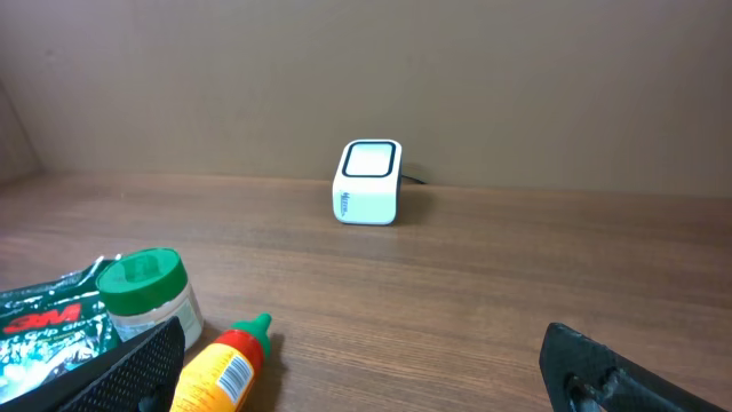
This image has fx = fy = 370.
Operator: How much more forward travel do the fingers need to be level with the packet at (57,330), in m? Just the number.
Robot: 0.193
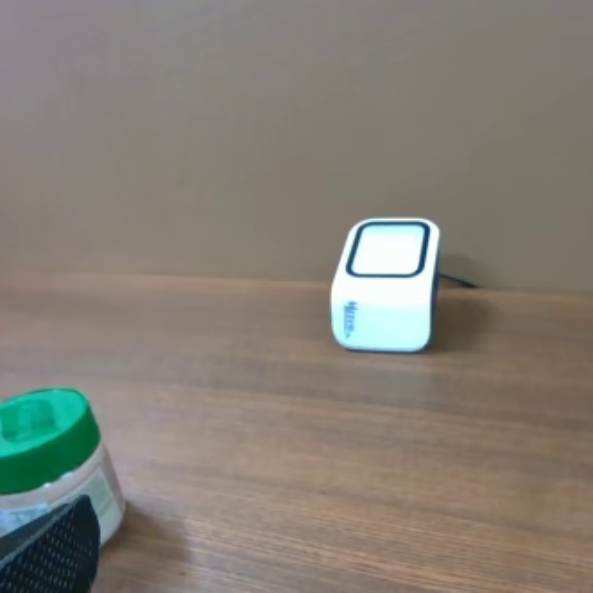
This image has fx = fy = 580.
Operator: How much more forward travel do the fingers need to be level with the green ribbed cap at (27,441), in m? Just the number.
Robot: 0.171
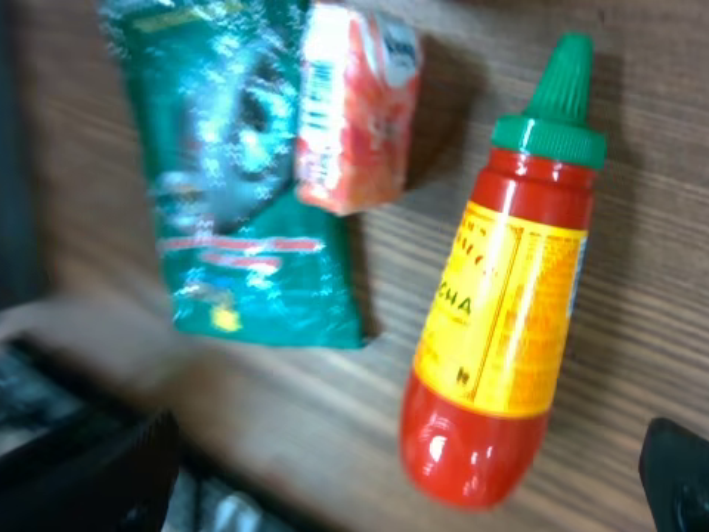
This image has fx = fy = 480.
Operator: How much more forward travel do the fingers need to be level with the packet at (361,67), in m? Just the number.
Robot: 0.106
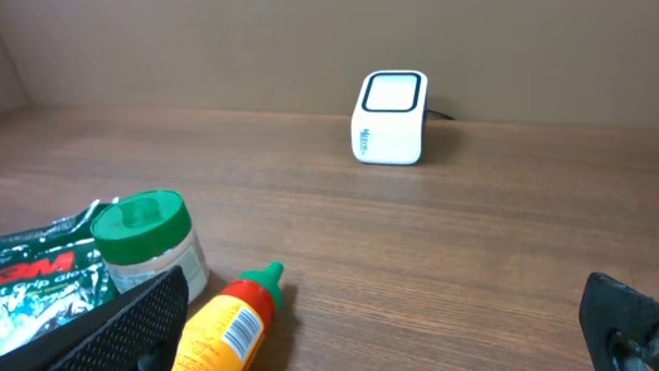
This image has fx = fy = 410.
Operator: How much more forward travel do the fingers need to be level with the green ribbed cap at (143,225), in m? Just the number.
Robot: 0.174
